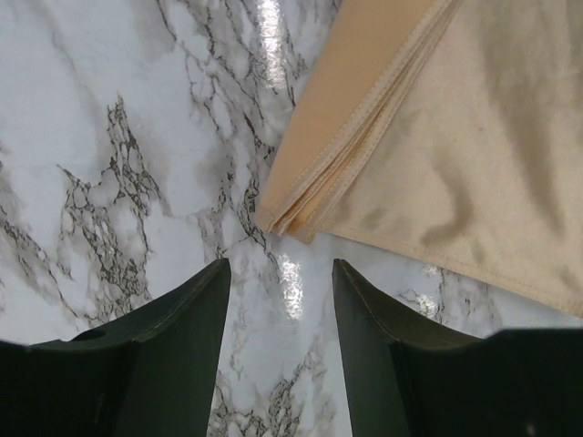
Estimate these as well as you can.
The left/right displacement of the cloth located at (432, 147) relative to the tool tip is 8.6cm right.
Only counting the approach direction, the cloth is forward of the fingertip plane by 8.3cm.
